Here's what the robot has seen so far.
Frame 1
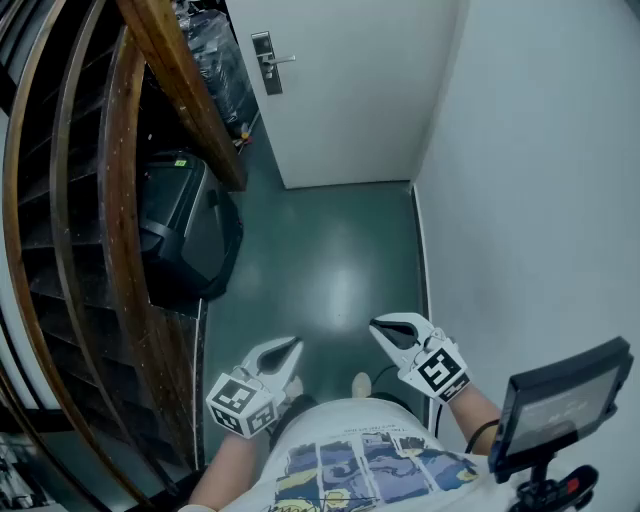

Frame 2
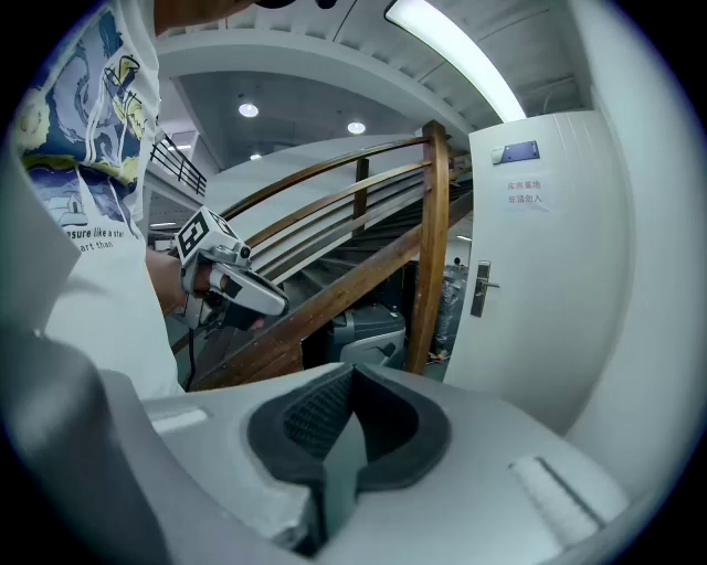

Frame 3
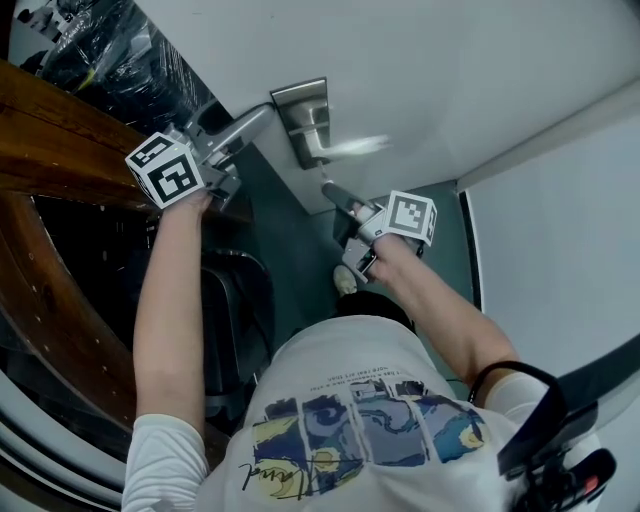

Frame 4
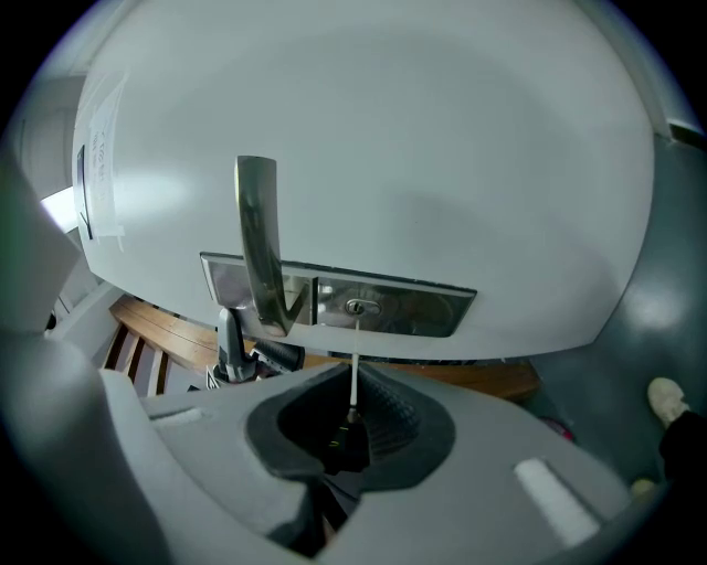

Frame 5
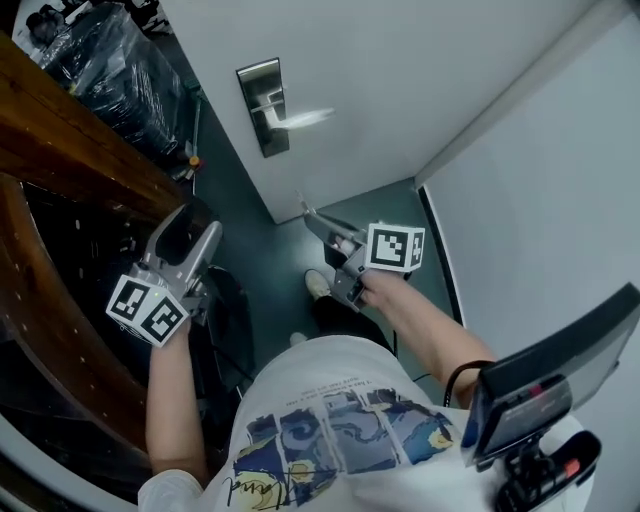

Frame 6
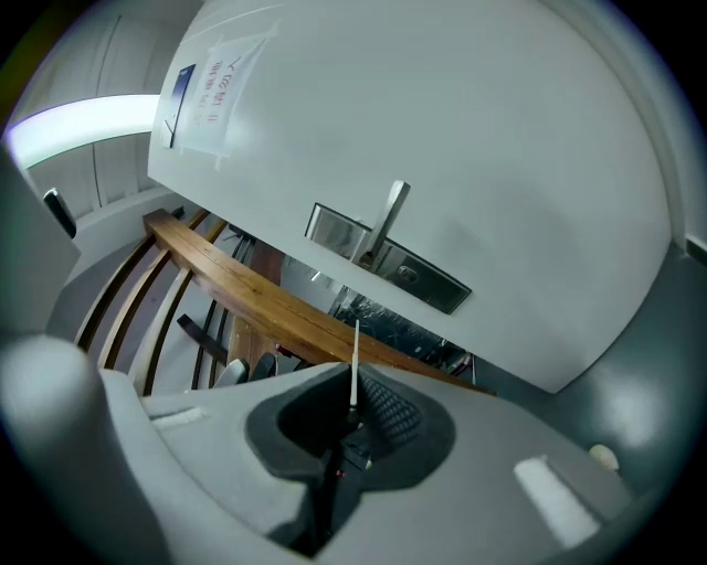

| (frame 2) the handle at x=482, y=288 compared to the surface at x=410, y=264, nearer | The handle at x=482, y=288 |
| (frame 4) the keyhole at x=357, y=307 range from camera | 0.18 m |
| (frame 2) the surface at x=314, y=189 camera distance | 2.14 m |
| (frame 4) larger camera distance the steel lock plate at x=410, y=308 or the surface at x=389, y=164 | The steel lock plate at x=410, y=308 |
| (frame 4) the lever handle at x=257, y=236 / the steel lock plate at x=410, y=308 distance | 0.16 m |
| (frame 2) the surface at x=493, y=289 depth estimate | 0.78 m |
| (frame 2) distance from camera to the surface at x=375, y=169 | 2.40 m |
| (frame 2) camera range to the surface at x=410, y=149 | 2.60 m |
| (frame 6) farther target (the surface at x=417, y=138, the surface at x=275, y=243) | The surface at x=275, y=243 |
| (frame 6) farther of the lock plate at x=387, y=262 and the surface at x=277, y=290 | The surface at x=277, y=290 |
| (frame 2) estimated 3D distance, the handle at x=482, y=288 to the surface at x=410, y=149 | 3.11 m |
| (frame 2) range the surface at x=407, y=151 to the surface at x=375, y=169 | 0.90 m |
